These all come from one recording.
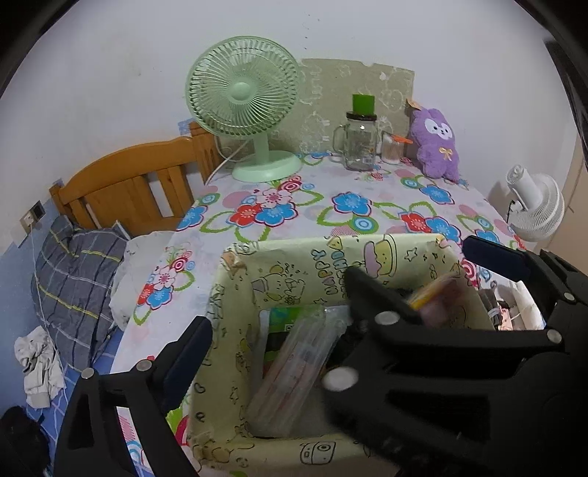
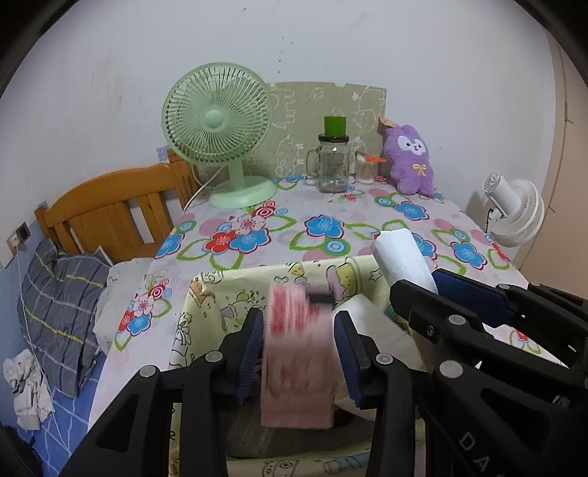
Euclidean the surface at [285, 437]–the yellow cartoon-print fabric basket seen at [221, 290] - 14.4 cm
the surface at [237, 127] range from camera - 35.6 cm
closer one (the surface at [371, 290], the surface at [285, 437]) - The surface at [285, 437]
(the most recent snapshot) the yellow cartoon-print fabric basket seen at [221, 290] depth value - 18.9 cm
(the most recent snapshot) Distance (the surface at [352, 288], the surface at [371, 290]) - 2.1 cm
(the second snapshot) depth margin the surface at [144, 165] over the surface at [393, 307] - 44.4 cm
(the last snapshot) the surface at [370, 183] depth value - 58.9 cm
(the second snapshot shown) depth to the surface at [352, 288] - 20.2 cm
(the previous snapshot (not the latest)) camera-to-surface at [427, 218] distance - 35.9 cm
